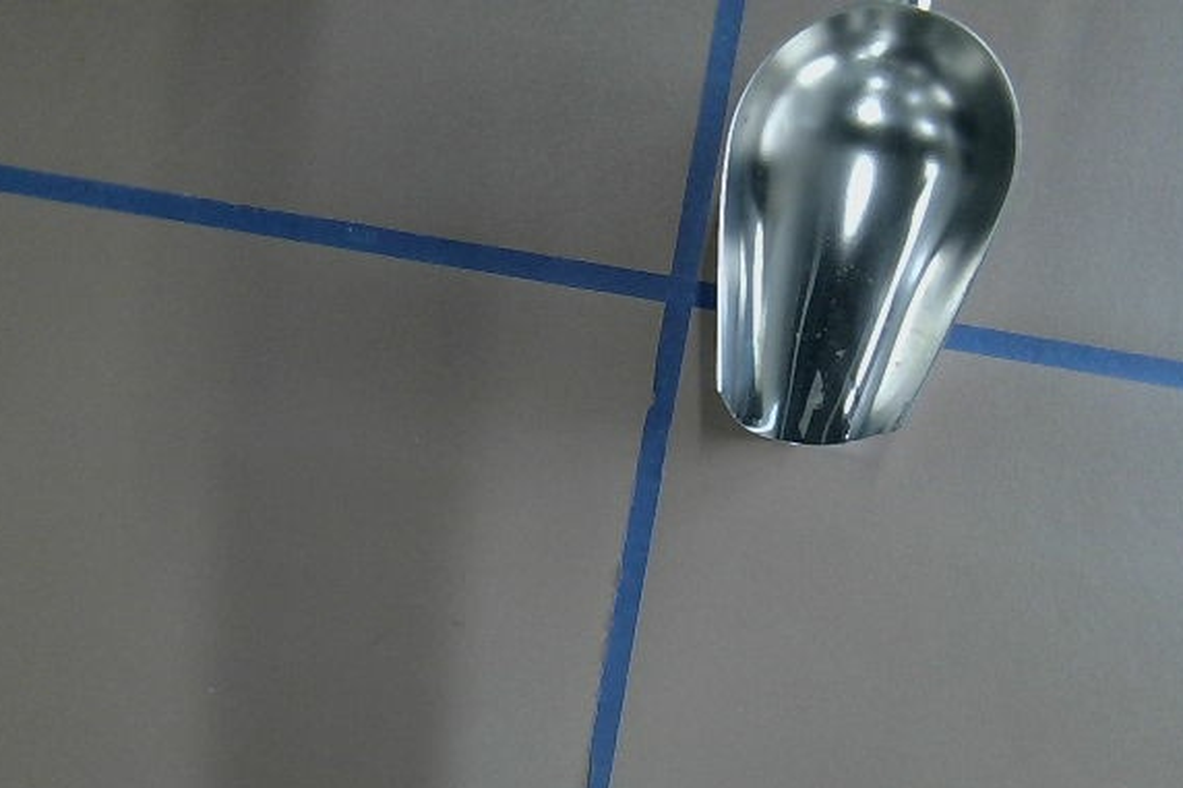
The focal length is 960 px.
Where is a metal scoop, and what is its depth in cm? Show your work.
Location: (863, 218)
Endpoints: (719, 178), (976, 270)
Span in pixels = sqrt((976 - 719)^2 + (270 - 178)^2) = 273 px
Real span: about 9.5 cm
Depth = focal length * real span / span in pixels = 960 * 9.5 / 273 = 33.4 cm
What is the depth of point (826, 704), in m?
0.366
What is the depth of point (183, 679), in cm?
36.4
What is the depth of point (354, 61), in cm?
35.3
